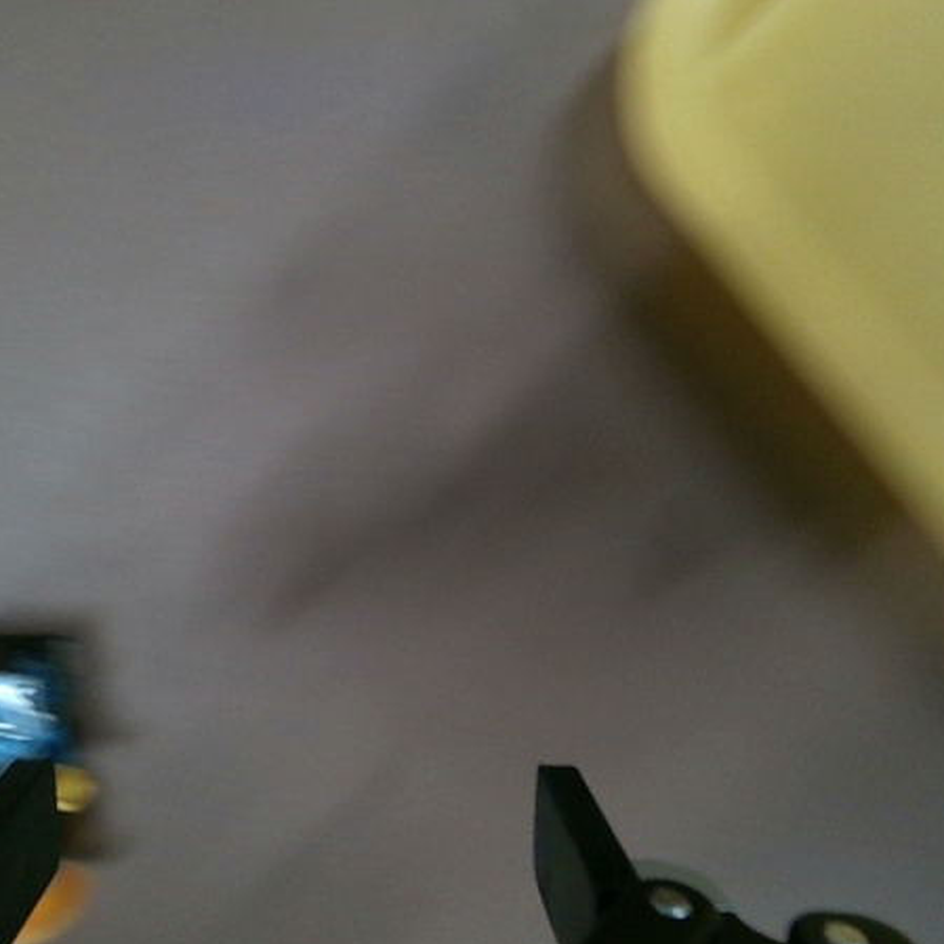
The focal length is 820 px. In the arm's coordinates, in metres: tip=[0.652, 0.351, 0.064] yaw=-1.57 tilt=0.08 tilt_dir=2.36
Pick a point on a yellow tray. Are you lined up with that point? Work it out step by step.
Yellow tray: at (823, 127)
Where the gripper would land: (332, 653)
Error right in the picture: about 0.124 m
Error up in the picture: about 0.139 m
Picture right, in the arm's axes = (cos(yaw), sin(yaw)) = (cos(-1.57), sin(-1.57)) = (0.001, -1.000)
Picture up, in the arm's axes = (-sin(yaw), cos(yaw)) = (1.000, 0.001)
Move = error right * picture right + error up * picture up = 0.124 * (0.001, -1.000) + 0.139 * (1.000, 0.001) = (0.139, -0.124) m
Target = tip + move = (0.652, 0.351) + (0.139, -0.124) = (0.791, 0.227) m
Length of the move = sqrt(0.139^2 + (-0.124)^2) = 0.186 m
Lined up (within 0.02 m)? 0.186 >= 0.02, so no
